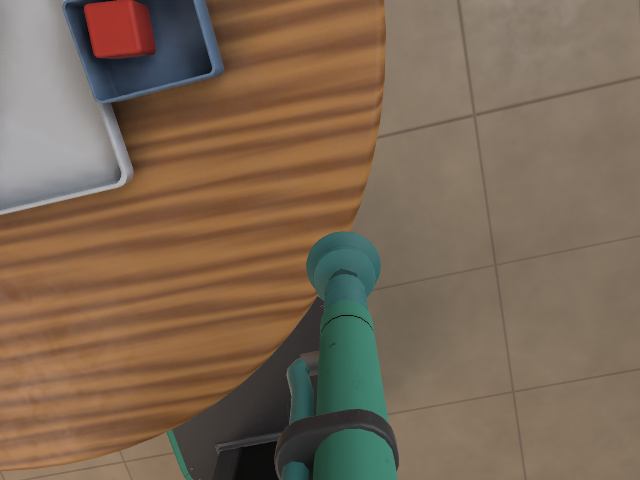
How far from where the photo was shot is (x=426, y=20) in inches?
47.69

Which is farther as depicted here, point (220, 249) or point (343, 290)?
point (220, 249)

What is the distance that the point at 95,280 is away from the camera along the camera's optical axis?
2.129ft

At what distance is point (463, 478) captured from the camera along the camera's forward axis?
1.61 m

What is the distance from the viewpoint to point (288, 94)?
57.5cm

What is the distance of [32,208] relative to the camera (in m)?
0.62

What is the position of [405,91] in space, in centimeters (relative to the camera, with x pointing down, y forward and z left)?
(-35.9, 126.1, -20.7)

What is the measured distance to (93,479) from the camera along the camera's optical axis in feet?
5.39

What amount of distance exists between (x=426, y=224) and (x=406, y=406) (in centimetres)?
55.7

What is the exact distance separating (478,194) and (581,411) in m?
0.74

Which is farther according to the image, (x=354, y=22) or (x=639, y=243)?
(x=639, y=243)

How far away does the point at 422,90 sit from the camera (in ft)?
4.13

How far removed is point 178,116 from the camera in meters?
0.58

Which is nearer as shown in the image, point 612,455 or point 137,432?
point 137,432

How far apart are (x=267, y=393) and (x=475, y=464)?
0.77 m

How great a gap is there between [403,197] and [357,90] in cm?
79.0

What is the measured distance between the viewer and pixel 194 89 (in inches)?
22.67

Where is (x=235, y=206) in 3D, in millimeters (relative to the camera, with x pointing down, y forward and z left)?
(-40, 615, 100)

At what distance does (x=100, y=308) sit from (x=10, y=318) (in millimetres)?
120

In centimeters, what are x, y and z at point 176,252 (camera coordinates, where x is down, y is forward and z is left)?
(1.5, 63.5, 17.5)

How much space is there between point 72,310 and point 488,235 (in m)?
1.04

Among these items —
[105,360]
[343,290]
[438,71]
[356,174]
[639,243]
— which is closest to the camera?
[343,290]

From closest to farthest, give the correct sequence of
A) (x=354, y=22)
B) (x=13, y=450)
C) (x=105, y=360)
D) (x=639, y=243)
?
(x=354, y=22) → (x=105, y=360) → (x=13, y=450) → (x=639, y=243)
